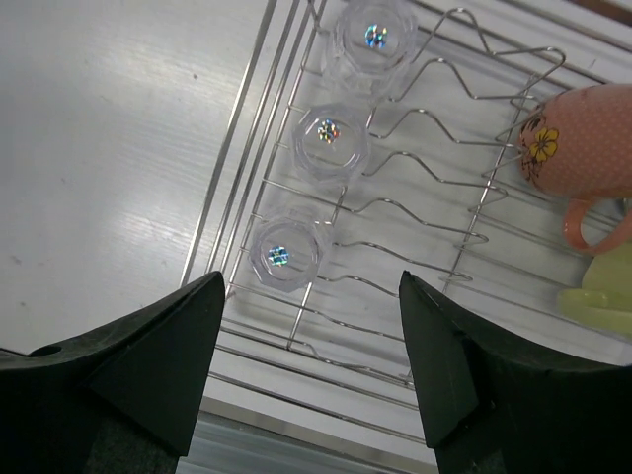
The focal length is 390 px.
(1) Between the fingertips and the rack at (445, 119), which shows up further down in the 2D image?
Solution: the fingertips
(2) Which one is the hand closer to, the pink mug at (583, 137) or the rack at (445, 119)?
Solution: the pink mug
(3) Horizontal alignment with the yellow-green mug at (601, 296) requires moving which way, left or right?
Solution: right
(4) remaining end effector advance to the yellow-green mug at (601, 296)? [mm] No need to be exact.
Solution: 74 millimetres
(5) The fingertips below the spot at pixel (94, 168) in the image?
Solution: yes
